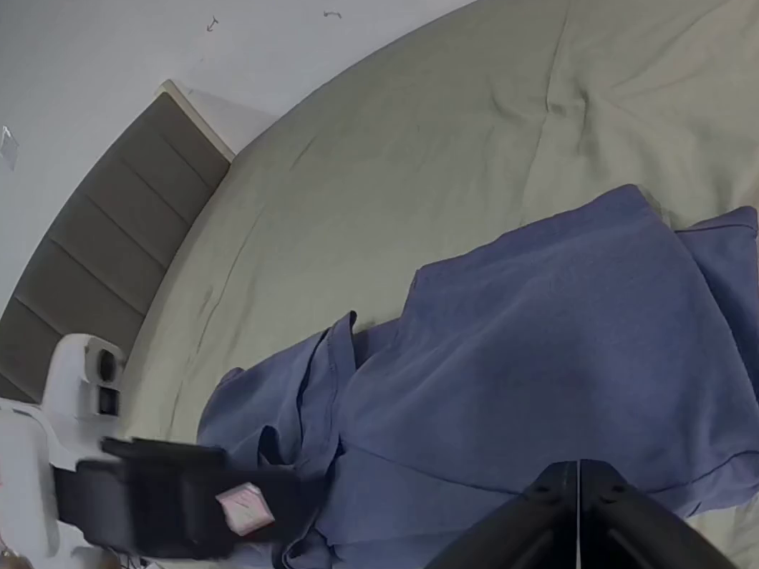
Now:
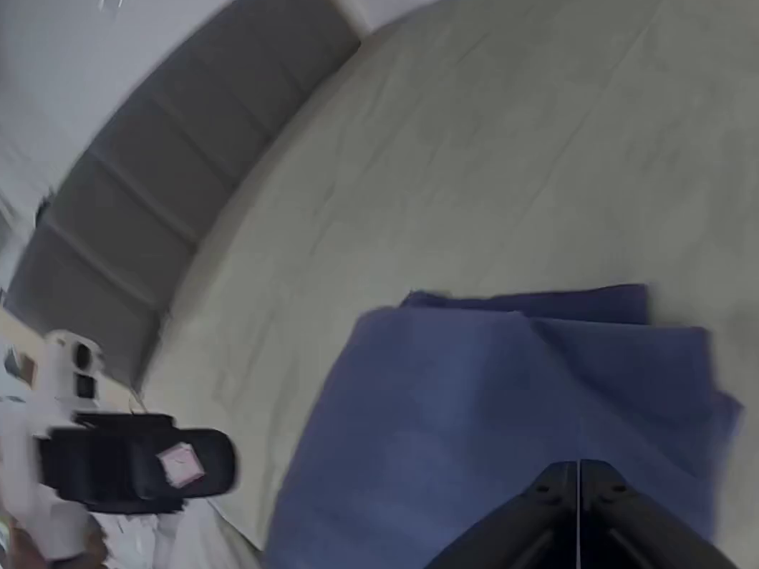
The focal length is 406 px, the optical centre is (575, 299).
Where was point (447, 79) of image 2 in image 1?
[284, 184]
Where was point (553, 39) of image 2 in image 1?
[355, 130]
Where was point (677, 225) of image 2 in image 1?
[406, 238]
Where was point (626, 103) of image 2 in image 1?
[389, 165]
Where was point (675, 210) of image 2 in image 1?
[406, 229]
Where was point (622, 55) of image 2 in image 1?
[395, 129]
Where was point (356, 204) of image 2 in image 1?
[226, 297]
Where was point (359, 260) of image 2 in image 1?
[229, 334]
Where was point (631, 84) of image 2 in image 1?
[396, 150]
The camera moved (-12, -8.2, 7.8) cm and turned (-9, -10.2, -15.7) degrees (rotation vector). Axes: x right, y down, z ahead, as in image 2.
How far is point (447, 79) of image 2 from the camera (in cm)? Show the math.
Same point in image 1: (284, 184)
Lens distortion: too large to triangulate
Depth by eye ~ 47.1 cm
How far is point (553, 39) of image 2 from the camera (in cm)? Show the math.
Same point in image 1: (355, 130)
Lens distortion: too large to triangulate
Depth by eye ~ 43.2 cm
